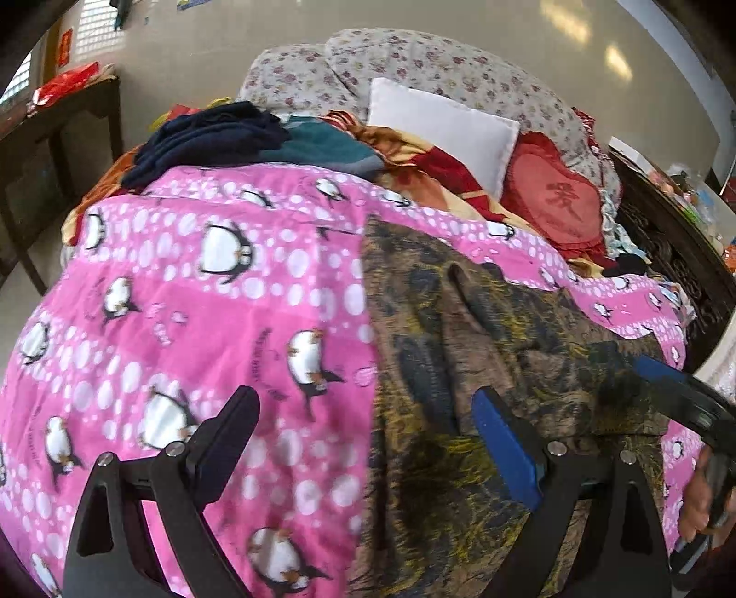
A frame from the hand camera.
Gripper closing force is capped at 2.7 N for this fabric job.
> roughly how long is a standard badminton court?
A standard badminton court is about 13.4 metres long.
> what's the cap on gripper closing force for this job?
The gripper closing force is capped at 2.7 N.
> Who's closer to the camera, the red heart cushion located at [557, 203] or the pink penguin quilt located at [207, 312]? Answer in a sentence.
In this photo, of the red heart cushion located at [557, 203] and the pink penguin quilt located at [207, 312], the one closer to the camera is the pink penguin quilt.
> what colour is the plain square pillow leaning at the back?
white
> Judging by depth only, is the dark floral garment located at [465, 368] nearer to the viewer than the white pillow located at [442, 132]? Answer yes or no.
Yes
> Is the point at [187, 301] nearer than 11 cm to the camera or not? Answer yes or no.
No
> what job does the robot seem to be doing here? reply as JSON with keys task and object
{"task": "folding or arranging clothing", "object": "dark patterned garment"}
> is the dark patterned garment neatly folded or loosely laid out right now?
It's loosely laid out and rumpled, with part of it bunched over itself.
